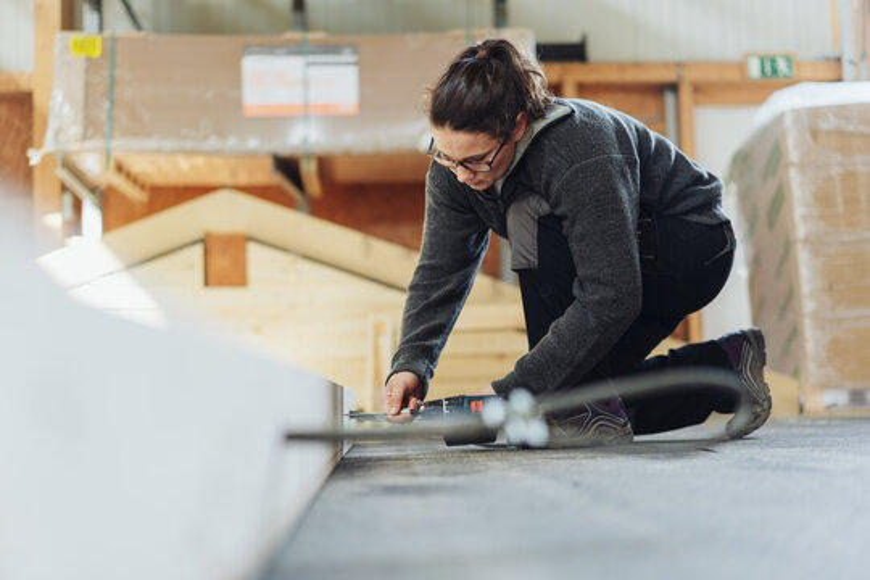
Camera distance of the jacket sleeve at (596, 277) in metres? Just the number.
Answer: 2.57
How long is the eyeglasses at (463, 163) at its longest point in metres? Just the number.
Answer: 0.15
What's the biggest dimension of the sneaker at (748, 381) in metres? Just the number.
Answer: 0.25
